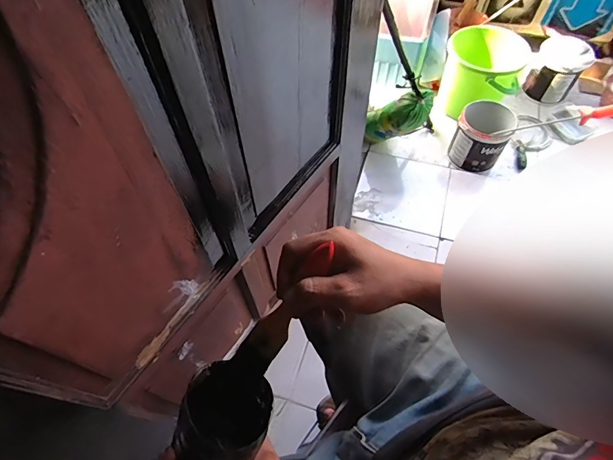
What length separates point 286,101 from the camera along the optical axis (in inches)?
21.16

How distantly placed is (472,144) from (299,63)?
91.9 centimetres

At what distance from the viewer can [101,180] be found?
1.071 feet

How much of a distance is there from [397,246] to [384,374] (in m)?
0.739

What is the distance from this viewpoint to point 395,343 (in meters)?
0.494

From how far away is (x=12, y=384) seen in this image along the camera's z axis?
0.357 m

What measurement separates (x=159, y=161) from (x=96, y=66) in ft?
0.368

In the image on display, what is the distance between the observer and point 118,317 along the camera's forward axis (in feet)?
1.511

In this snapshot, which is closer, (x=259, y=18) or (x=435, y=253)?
(x=259, y=18)

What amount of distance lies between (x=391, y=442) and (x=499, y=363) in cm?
125.8

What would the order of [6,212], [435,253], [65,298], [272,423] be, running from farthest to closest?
[435,253] > [272,423] > [65,298] > [6,212]

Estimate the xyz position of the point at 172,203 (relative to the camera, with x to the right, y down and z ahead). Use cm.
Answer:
(-15.0, -3.0, 42.8)

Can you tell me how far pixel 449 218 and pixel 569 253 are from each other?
0.507 meters

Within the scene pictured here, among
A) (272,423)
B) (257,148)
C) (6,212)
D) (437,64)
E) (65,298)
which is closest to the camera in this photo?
(6,212)

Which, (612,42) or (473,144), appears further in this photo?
(612,42)

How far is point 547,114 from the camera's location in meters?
1.472

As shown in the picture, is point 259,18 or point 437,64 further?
point 437,64

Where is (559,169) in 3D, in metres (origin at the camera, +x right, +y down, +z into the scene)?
(0.940, -0.224, 1.446)

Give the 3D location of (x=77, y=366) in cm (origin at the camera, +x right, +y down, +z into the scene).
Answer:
(-26.2, 15.6, 43.5)

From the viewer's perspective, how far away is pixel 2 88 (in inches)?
9.44

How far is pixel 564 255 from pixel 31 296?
5.378ft

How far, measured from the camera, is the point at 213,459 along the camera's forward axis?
1.114 feet

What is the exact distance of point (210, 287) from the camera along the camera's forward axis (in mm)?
602
